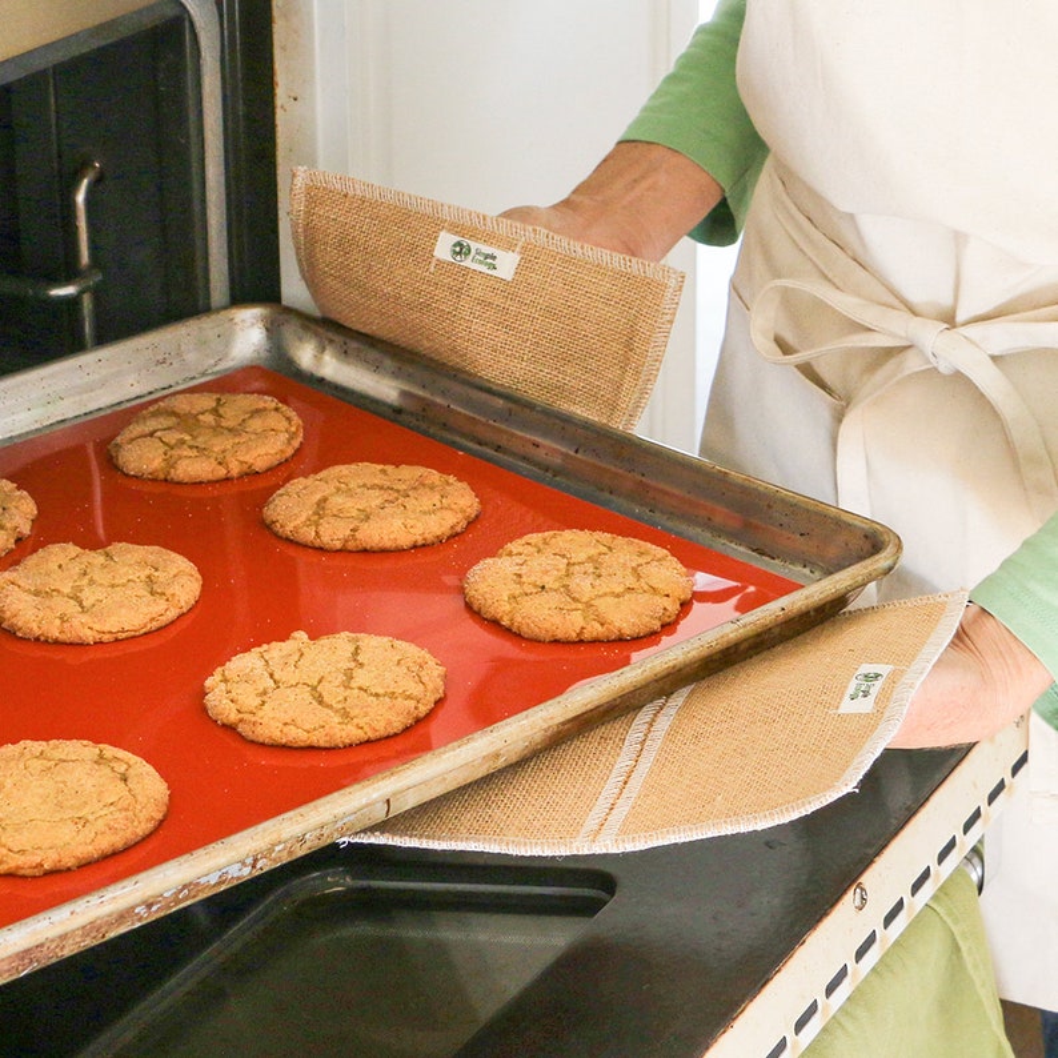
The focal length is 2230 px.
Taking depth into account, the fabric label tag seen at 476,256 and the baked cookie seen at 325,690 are 25 cm apart.
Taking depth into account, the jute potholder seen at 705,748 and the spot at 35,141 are 40 cm apart.
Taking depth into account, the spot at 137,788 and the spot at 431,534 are 21 cm apart.
